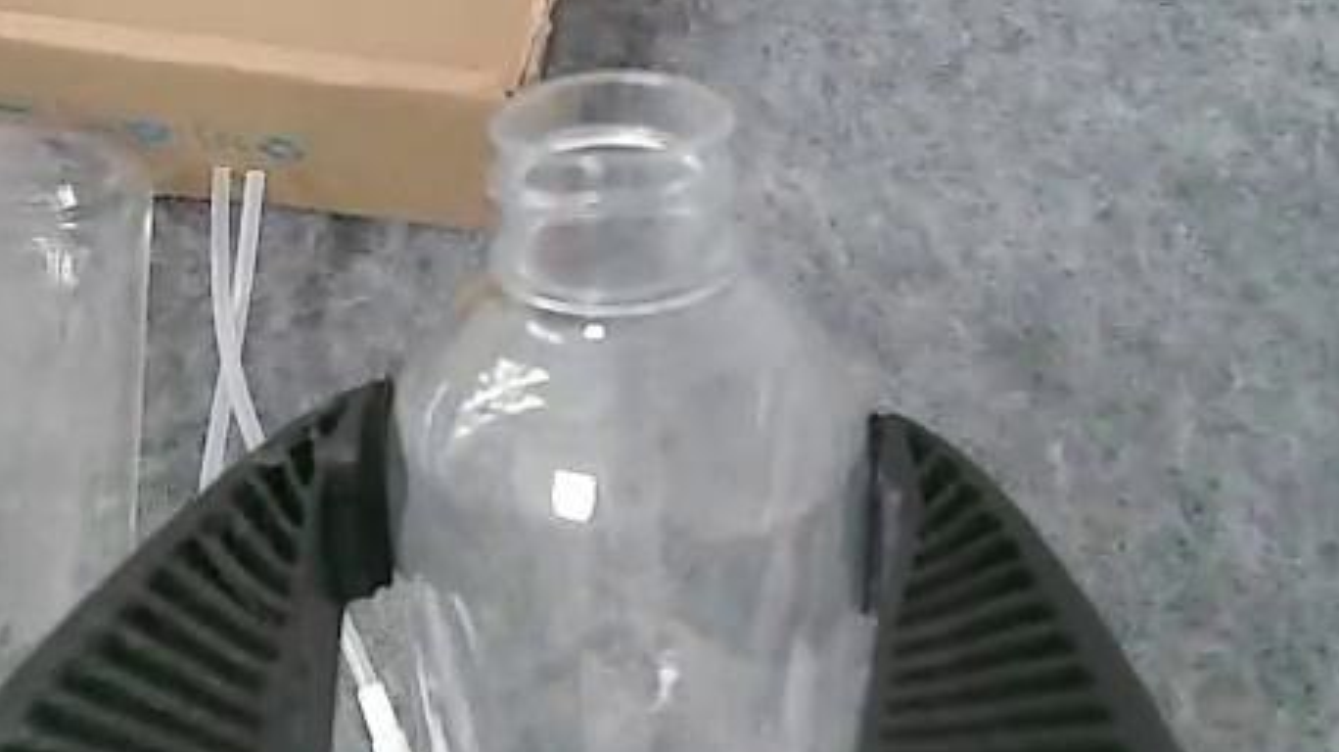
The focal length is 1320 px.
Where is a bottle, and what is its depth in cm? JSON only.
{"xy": [629, 521], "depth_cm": 12.2}
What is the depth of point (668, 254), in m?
0.127
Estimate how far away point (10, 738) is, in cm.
8.5
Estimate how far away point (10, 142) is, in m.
0.242
